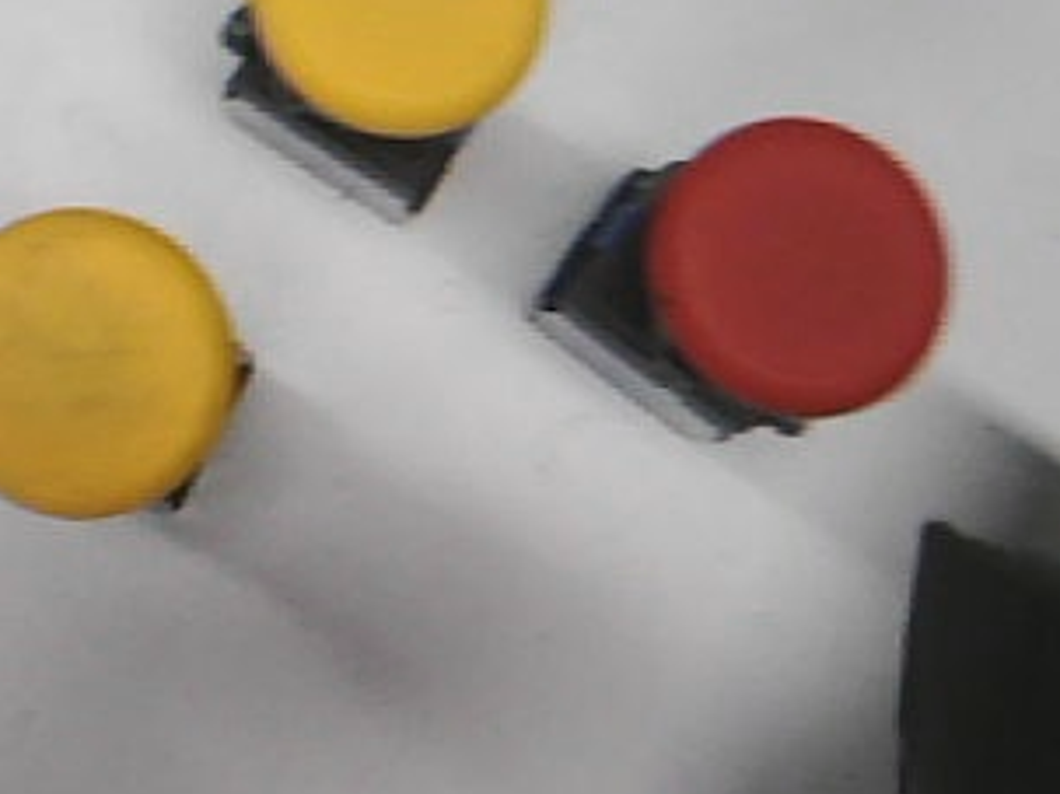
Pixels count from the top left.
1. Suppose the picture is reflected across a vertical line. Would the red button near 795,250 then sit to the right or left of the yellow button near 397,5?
Left
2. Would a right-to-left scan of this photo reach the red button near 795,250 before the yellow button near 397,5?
Yes
